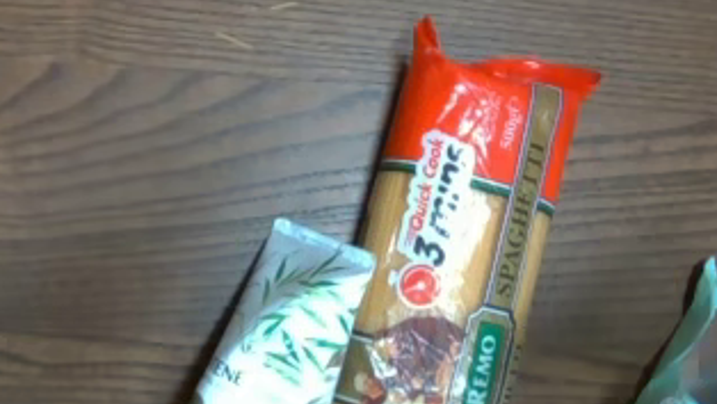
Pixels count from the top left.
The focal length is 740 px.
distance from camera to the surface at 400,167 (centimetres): 32.4
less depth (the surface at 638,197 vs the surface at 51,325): surface at 51,325
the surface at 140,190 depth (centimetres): 33.5
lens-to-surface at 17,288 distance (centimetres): 32.1
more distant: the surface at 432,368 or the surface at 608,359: surface at 608,359
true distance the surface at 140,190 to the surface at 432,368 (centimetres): 15.2
